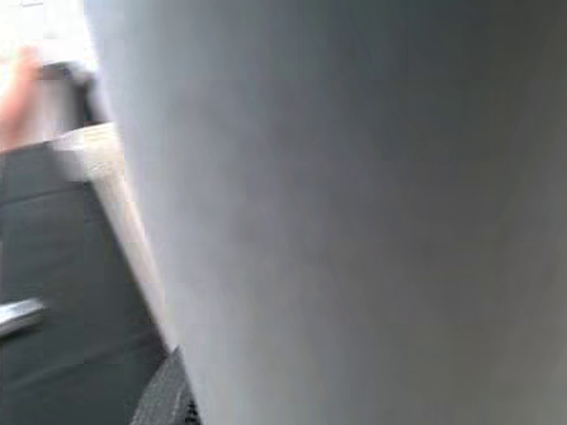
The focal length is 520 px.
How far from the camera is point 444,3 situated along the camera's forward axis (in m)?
0.04

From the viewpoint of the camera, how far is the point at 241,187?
45 millimetres

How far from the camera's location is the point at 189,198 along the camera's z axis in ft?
0.16

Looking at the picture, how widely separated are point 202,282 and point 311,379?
1.5 cm

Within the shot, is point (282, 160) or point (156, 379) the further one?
point (156, 379)

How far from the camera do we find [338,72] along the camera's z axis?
0.125ft

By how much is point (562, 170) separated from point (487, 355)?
19mm

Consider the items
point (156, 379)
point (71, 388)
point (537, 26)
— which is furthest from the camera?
point (71, 388)

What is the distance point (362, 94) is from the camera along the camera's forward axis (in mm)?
38

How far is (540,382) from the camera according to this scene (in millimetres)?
48

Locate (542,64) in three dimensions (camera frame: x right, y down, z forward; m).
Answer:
(0.019, -0.011, 0.036)

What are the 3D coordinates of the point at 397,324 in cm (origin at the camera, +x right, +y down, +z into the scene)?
(1.0, 1.0, 4.5)

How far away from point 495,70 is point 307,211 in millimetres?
18

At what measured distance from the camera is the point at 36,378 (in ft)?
1.03

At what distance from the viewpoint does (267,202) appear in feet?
0.15

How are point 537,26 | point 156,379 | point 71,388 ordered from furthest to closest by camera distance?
point 71,388, point 156,379, point 537,26

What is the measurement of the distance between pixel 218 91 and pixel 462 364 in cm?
3.3

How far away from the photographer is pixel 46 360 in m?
0.32

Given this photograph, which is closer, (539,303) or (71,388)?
(539,303)

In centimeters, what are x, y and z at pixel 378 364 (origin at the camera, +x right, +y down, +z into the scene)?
(0.9, 1.5, 4.8)

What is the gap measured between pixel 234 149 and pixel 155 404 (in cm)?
4.1

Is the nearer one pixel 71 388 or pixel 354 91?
pixel 354 91

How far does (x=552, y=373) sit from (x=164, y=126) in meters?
0.04
